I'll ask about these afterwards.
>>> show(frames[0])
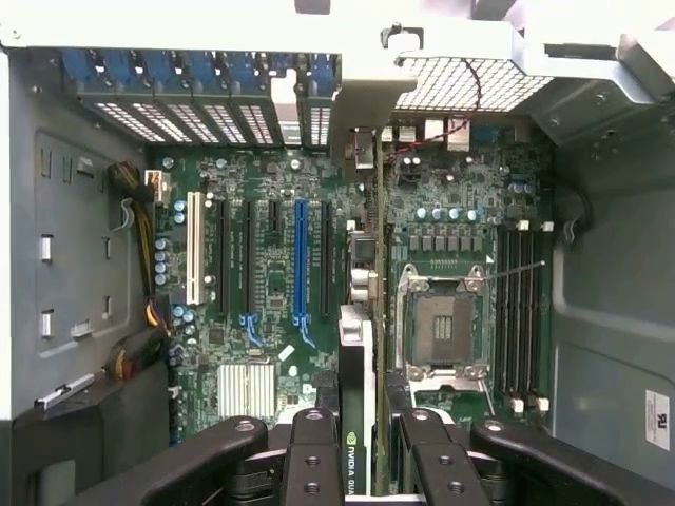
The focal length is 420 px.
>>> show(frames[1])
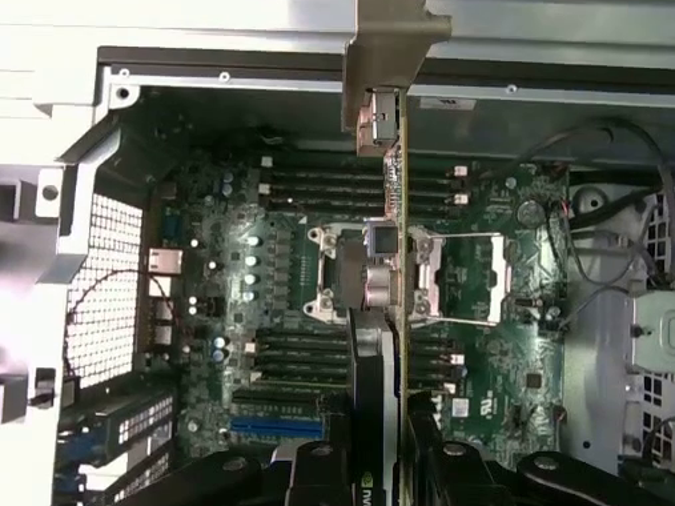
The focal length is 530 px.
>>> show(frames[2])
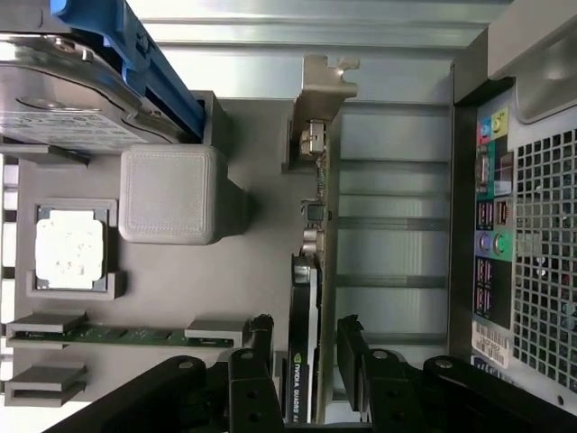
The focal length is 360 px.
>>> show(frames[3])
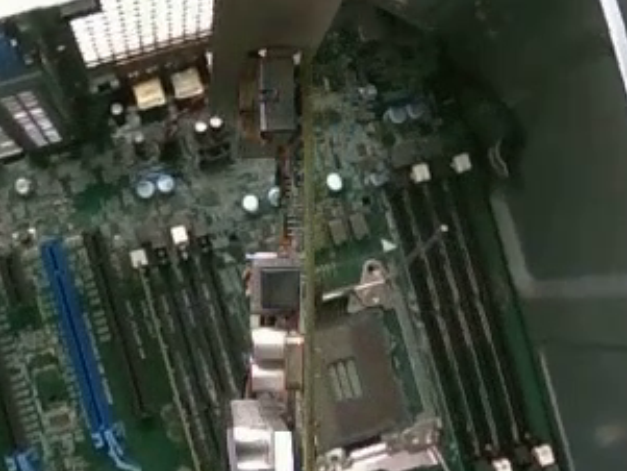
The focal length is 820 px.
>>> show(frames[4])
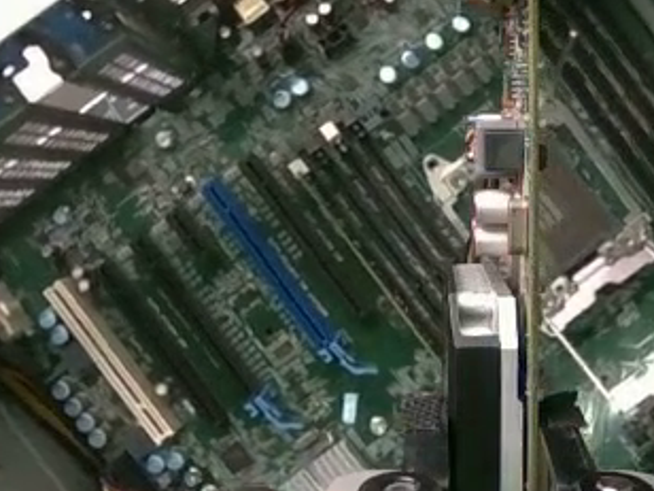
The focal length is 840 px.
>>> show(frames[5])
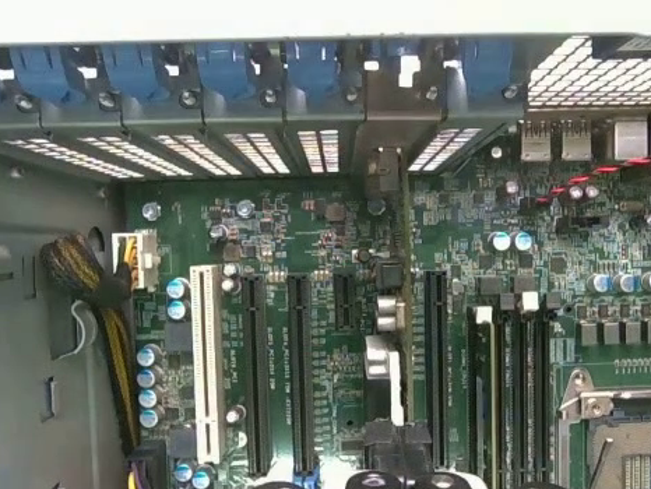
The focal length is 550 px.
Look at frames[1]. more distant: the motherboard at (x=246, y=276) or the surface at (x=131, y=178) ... the motherboard at (x=246, y=276)
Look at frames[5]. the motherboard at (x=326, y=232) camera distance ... 9.8in
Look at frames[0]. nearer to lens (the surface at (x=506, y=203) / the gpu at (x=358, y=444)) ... the gpu at (x=358, y=444)
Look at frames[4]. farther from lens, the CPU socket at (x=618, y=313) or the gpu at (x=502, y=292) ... the CPU socket
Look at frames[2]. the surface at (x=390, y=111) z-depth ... 9.6in
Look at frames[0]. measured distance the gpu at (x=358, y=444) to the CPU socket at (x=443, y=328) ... 8.5in
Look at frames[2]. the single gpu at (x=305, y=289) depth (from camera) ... 6.4in
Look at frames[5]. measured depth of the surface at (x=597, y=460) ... 9.5in
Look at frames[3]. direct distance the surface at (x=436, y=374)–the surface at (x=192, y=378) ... 4.6in
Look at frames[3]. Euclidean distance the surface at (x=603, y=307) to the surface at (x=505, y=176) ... 3.4in
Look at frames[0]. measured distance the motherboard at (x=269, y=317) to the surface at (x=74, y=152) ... 6.8in
